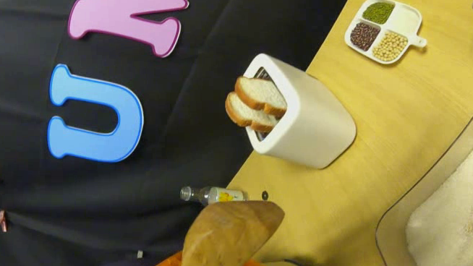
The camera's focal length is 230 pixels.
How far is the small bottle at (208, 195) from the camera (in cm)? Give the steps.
Physical size ≈ 18.1 cm
Edge pixels: (180, 195), (246, 196)
Apparent size = √((246 - 180)² + (196 - 195)²) = 66 px
Distance = focal length · physical size / apparent size = 230 · 18.1 / 66 = 63.1 cm
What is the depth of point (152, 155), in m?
0.68
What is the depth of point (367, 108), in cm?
33.3
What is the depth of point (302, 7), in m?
0.47
